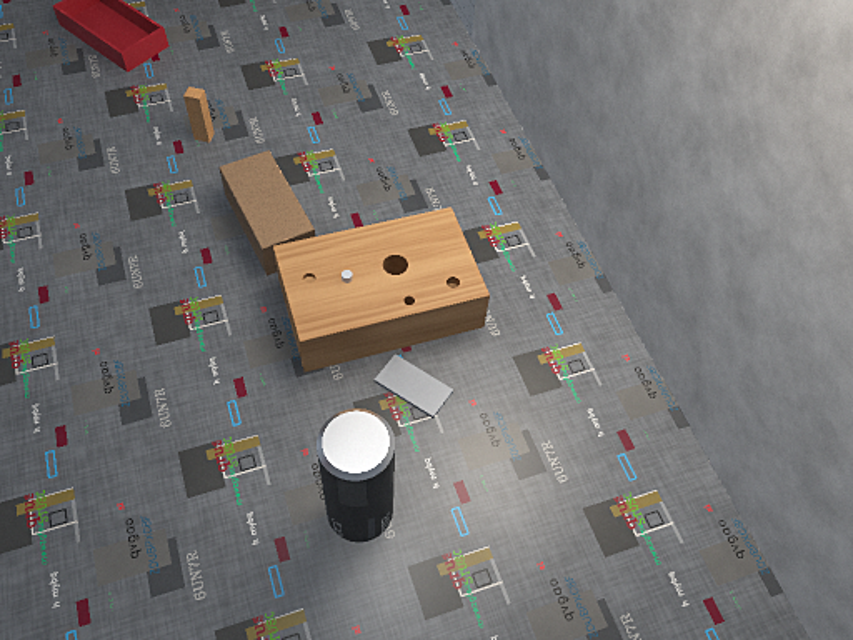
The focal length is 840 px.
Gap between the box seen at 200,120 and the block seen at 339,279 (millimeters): 197
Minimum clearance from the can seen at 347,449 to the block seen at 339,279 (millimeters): 111
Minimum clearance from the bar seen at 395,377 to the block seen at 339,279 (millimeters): 7
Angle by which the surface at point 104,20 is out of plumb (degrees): 90
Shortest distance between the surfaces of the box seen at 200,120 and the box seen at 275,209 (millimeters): 76
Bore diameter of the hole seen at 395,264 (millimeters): 23
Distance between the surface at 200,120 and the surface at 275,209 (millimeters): 155
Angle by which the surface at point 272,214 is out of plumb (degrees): 90
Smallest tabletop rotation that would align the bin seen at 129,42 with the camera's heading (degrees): 54
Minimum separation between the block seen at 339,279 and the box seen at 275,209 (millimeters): 9
